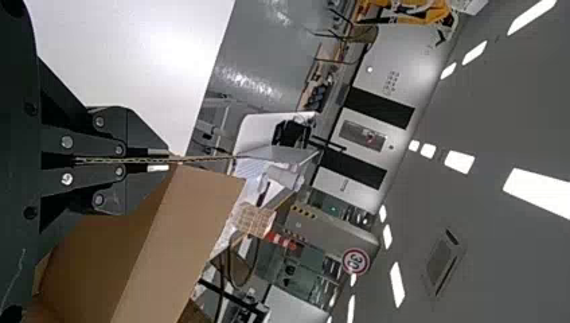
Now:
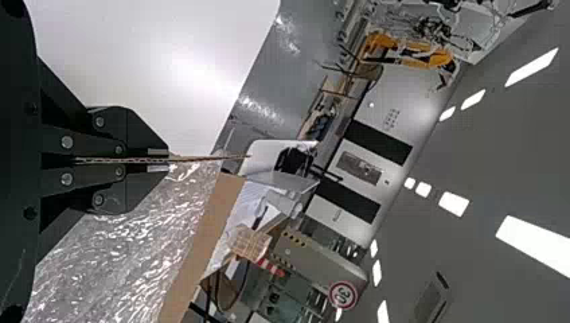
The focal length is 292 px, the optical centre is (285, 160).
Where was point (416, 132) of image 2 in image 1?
[417, 93]
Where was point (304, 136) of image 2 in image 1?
[303, 108]
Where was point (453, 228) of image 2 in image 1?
[459, 186]
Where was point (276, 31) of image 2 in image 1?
[261, 2]
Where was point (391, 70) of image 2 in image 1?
[387, 30]
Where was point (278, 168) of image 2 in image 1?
[276, 142]
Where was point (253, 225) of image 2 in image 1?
[257, 202]
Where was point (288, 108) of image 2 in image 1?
[284, 82]
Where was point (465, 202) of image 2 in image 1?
[471, 159]
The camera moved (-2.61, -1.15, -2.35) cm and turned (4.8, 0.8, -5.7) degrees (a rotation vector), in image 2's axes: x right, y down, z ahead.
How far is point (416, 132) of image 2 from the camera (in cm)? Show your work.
Match in image 1: (417, 93)
Lens distortion: small
With the camera's turn undone = (417, 93) rotated by (-4.8, -0.8, 5.7) degrees = (415, 132)
Disparity in x = 415 - 416 = -1 px, too small to triangulate
Depth ≈ 953.6 cm
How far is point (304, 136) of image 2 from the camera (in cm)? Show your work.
Match in image 1: (303, 108)
Lens distortion: small
With the camera's turn undone = (303, 108) rotated by (-4.8, -0.8, 5.7) degrees = (303, 135)
Disparity in x = 303 - 304 = -1 px, too small to triangulate
Depth ≈ 496.1 cm
